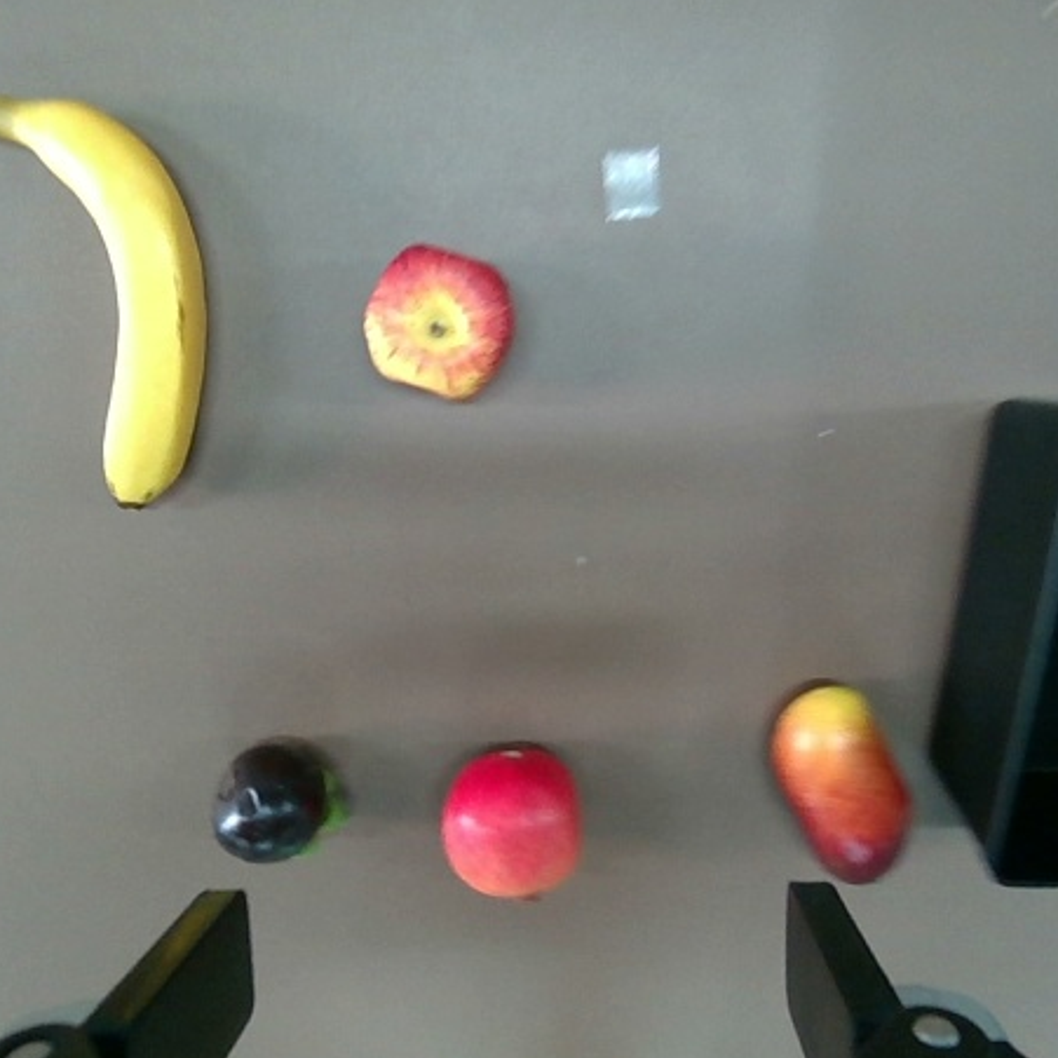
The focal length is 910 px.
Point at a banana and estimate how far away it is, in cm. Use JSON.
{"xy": [92, 153], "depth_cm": 40.3}
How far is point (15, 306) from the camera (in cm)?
44.1
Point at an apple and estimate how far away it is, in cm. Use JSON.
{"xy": [437, 324], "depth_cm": 39.9}
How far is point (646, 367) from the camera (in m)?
0.465
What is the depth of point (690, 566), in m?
0.499
